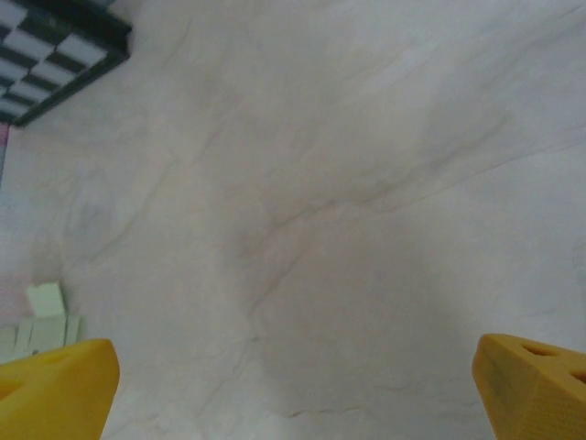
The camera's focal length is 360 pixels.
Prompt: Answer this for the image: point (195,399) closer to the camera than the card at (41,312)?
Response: yes

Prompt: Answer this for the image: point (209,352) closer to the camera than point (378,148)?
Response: no

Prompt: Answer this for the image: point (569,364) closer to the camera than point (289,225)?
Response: yes

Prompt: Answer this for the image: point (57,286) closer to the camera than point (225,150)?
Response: no

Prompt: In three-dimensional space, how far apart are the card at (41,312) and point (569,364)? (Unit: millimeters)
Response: Around 552 millimetres.

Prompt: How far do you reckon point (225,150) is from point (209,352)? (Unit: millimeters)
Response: About 161 millimetres.

